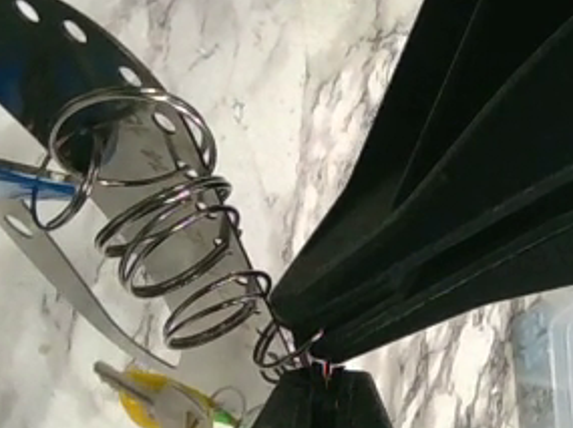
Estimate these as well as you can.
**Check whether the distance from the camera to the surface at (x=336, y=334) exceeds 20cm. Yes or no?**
no

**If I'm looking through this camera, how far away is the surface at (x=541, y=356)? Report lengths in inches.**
20.8in.

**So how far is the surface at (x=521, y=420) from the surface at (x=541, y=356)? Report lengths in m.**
~0.060m

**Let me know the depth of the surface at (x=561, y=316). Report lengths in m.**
It's 0.529m away.

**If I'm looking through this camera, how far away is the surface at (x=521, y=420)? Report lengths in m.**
Maybe 0.555m.

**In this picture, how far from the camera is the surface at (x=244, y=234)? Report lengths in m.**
Close to 0.368m.

